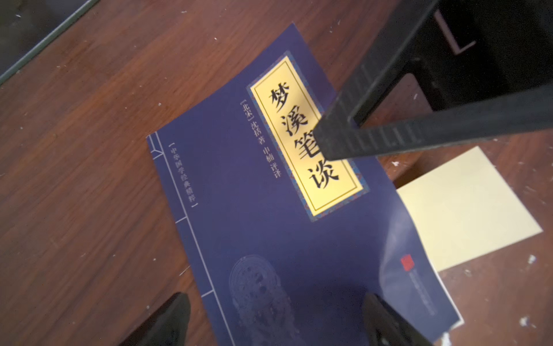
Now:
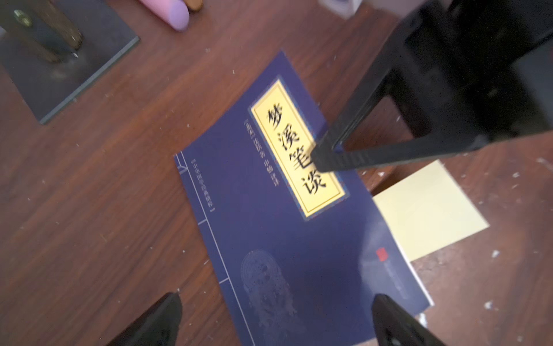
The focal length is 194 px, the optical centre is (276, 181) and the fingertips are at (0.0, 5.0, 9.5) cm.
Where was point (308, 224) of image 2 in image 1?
[316, 225]
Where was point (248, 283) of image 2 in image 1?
[238, 297]
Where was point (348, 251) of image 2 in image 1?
[366, 258]
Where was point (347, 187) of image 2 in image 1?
[365, 180]
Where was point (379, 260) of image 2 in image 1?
[404, 269]
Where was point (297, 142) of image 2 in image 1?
[305, 126]
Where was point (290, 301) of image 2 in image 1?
[292, 319]
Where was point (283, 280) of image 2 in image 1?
[283, 292]
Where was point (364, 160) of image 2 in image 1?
[403, 139]
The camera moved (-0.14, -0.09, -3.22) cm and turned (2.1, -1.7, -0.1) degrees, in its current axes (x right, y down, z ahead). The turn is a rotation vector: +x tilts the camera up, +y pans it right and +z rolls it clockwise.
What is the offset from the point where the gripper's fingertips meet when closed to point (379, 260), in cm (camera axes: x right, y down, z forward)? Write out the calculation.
In image 1: (404, 269)
Lens distortion: small
With the camera's turn undone = (404, 269) rotated by (-2.1, 1.7, 0.1) degrees = (415, 280)
Parallax in x = 415 - 379 = 36 px
Pixels from centre = 415 - 276 = 139 px
Depth = (focal length * move right - pixels from centre * move ahead) / parallax = (194 * (-0.14) - 139 * (-3.22)) / 36 = (-27.16 - (-447.58)) / 36 = 420.42 / 36 = 11.7 cm
Right of the camera: about 6.2 cm
Down from the camera: about 4.5 cm
Offset = (right, down, depth) - fingertips = (6.2, 4.5, 11.7) - (0.0, 5.0, 9.5) = (6.2, -0.5, 2.2) cm
Between the fingers? no
